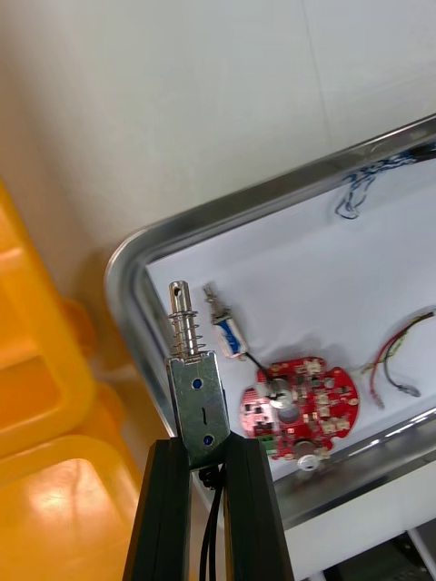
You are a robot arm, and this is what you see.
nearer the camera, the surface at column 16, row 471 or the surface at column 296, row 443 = surface at column 16, row 471
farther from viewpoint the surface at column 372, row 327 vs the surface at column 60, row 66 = surface at column 372, row 327
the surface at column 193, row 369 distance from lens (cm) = 11
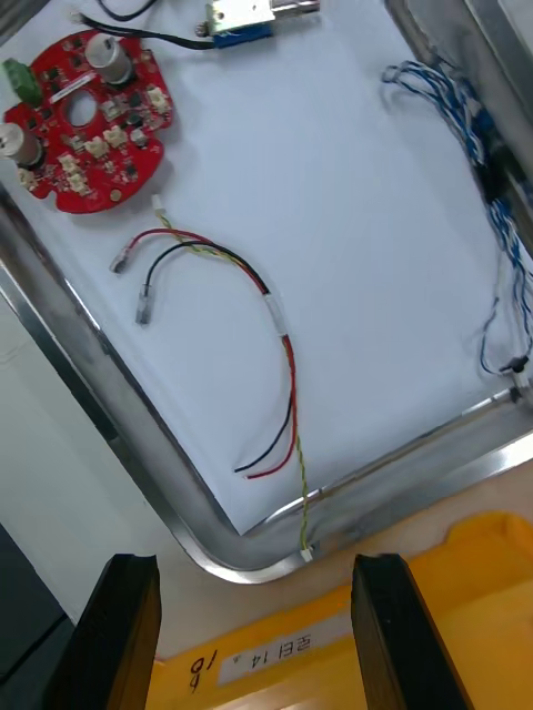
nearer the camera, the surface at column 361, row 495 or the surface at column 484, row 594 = surface at column 484, row 594
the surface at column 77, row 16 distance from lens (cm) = 22
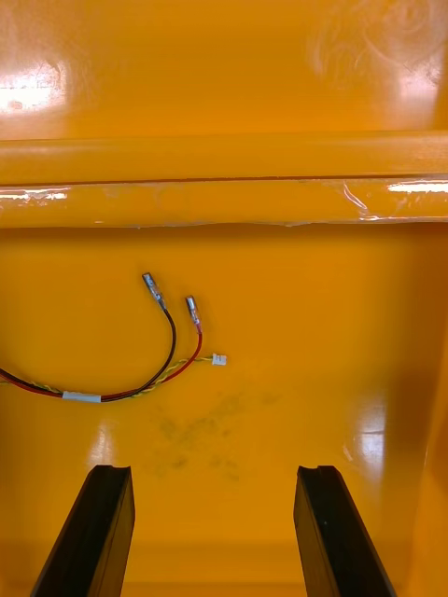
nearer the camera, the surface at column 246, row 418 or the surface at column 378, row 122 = surface at column 378, row 122
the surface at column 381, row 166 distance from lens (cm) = 13
